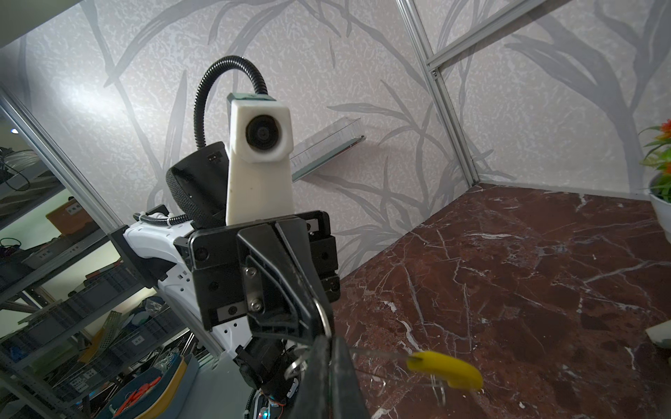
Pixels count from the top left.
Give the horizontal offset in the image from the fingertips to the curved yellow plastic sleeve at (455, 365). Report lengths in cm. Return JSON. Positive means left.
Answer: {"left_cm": -6.8}
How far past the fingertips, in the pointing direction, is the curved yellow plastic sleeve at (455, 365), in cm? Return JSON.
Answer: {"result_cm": 1.3}
